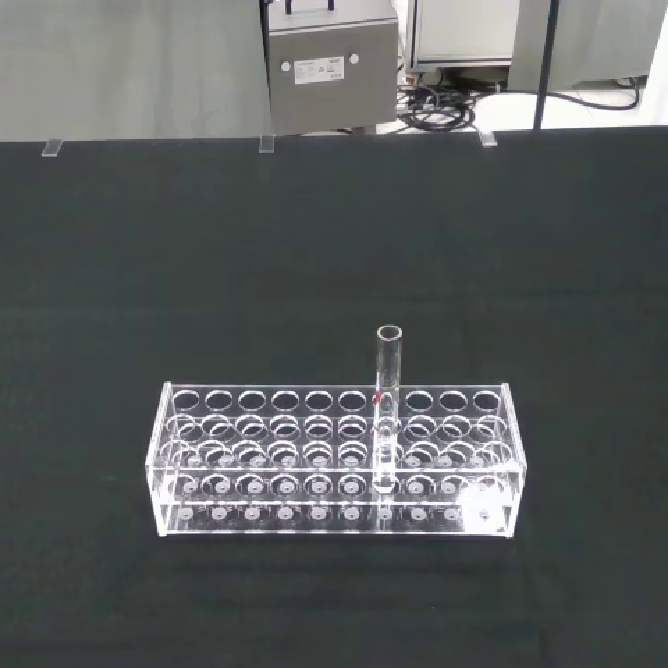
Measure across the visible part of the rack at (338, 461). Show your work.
Physical size: about 24.9 cm
Edges: (152, 430), (519, 432)
Size in the image = sqrt((519 - 152)^2 + (432 - 430)^2) = 367 px
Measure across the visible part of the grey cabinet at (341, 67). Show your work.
Physical size: about 26.9 cm
Edges: (269, 67), (395, 67)
Size in the image = 395 - 269 = 126 px
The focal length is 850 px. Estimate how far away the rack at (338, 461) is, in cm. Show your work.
Distance = focal length * physical size / size in the image = 850 * 24.9 / 367 = 57.7 cm
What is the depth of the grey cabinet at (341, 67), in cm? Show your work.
Distance = focal length * physical size / size in the image = 850 * 26.9 / 126 = 181.5 cm
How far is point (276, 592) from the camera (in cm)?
56.5
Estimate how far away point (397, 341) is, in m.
0.528
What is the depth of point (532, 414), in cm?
68.8
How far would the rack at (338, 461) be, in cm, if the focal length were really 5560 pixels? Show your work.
Distance = focal length * physical size / size in the image = 5560 * 24.9 / 367 = 377.2 cm
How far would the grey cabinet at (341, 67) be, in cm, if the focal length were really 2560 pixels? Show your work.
Distance = focal length * physical size / size in the image = 2560 * 26.9 / 126 = 546.5 cm
